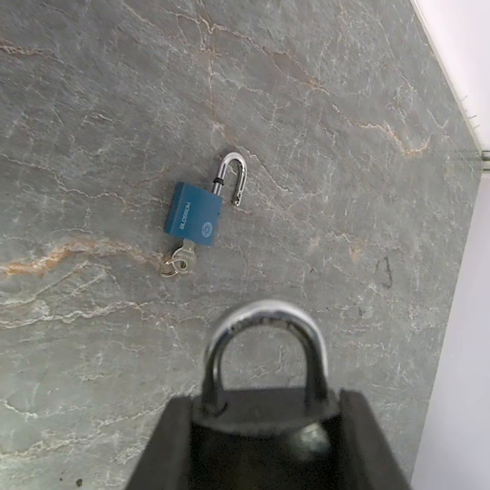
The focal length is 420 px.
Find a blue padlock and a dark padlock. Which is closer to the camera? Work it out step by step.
Blue padlock: at (192, 220), depth ≈ 29.0 cm
Dark padlock: at (263, 433), depth ≈ 7.8 cm
Compare the depths: 7.8 < 29.0
Closer to the camera: dark padlock
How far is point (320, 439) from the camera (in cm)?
8.1
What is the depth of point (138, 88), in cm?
27.3
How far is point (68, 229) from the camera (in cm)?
24.5
